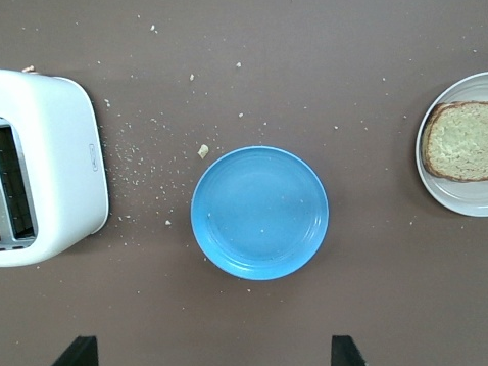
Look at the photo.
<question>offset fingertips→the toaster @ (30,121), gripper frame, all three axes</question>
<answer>left: 8.6 inches, up: 4.7 inches, forward: 10.7 inches</answer>
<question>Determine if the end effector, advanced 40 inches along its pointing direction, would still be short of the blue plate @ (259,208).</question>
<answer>no</answer>
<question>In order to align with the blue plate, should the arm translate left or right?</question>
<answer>right</answer>
